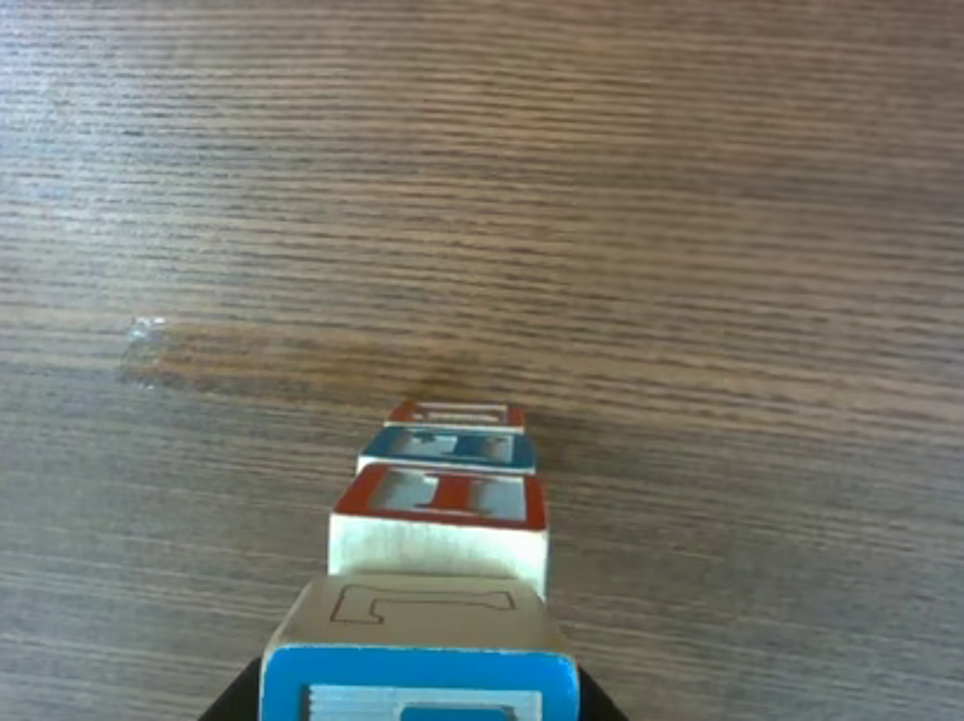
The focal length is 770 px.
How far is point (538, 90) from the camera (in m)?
0.17
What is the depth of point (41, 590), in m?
0.21
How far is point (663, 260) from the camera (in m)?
0.18
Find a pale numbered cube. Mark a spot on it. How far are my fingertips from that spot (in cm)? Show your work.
Where the fingertips would meet: at (415, 696), depth ≈ 9.5 cm
Pale numbered cube: at (420, 689), depth ≈ 7.4 cm
Forward = object depth − fingertip depth = 7.4 − 9.5 = -2.1 cm
Right of the fingertips ≈ 0.1 cm
Down from the fingertips ≈ -0.8 cm
Distance = √(forward² + right² + down²) = √((-2.1)² + 0.1² + (-0.8)²) = 2.2 cm
